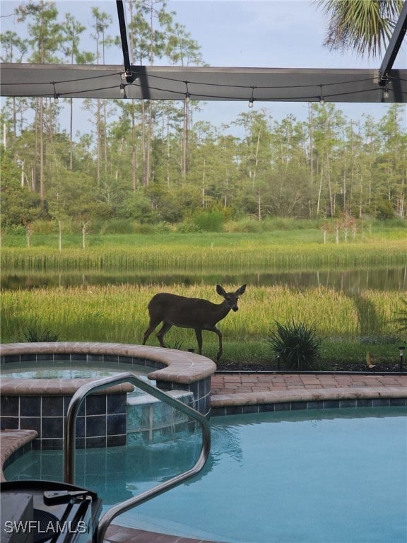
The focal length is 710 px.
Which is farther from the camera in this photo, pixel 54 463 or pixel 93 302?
pixel 93 302

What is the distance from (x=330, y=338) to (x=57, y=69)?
199 inches

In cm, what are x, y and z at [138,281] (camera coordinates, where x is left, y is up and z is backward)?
(94, -14, -1024)

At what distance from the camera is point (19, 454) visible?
5.05 m

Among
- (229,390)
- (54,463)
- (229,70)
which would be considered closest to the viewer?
(54,463)

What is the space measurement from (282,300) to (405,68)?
3528 mm

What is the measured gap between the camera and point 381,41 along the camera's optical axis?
330 inches

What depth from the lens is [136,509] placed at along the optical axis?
14.3ft

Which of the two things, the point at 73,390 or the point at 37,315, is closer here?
the point at 73,390

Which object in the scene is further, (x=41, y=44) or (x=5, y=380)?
(x=41, y=44)

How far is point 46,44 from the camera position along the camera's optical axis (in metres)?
9.64

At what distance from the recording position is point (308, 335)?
8.81 m

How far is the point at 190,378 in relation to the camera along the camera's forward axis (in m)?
5.90

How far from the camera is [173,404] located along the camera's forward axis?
126 inches

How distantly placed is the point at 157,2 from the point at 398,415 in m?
5.83

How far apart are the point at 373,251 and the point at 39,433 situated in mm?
6582

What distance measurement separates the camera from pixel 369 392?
275 inches

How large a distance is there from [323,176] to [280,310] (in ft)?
6.96

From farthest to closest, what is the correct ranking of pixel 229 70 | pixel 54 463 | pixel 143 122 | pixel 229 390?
1. pixel 143 122
2. pixel 229 70
3. pixel 229 390
4. pixel 54 463

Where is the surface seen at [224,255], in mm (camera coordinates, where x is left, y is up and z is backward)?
(-304, 232, -10305)

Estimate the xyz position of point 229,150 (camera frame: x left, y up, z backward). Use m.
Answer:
(-0.39, 1.77, -10.36)

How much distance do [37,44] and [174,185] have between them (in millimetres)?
2675

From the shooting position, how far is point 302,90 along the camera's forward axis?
8.79 meters
